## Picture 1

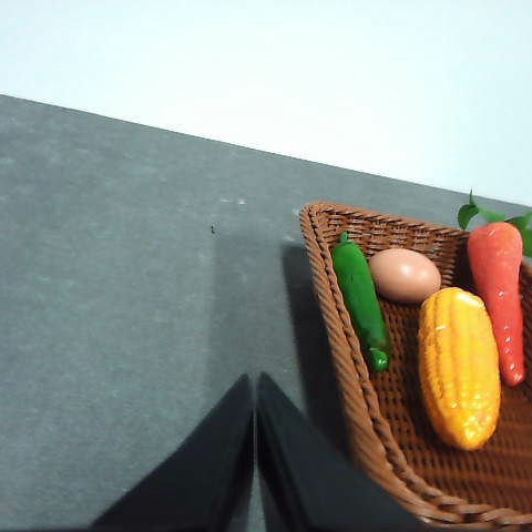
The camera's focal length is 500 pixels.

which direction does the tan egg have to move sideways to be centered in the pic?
left

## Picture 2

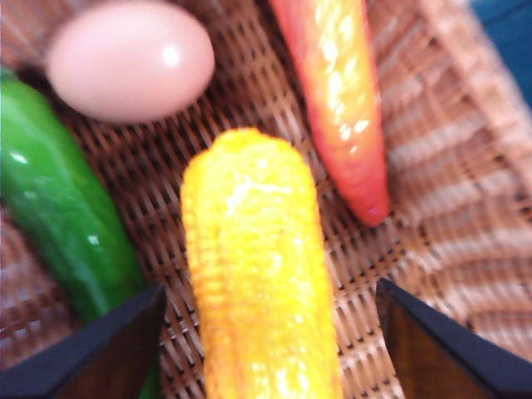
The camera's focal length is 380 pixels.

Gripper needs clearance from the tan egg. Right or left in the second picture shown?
right

